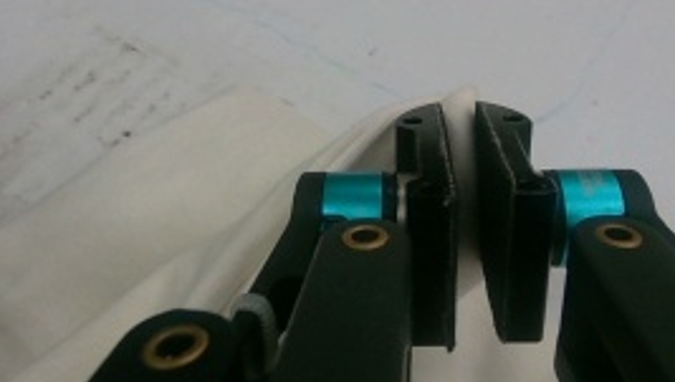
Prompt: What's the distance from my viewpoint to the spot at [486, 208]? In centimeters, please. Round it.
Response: roughly 10 cm

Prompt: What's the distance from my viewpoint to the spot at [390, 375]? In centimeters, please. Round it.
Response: roughly 5 cm

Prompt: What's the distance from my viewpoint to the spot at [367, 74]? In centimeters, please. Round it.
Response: roughly 21 cm

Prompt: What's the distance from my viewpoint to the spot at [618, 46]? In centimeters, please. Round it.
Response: roughly 20 cm

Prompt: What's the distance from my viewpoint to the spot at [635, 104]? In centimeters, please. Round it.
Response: roughly 18 cm

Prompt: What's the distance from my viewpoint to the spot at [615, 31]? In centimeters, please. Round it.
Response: roughly 20 cm

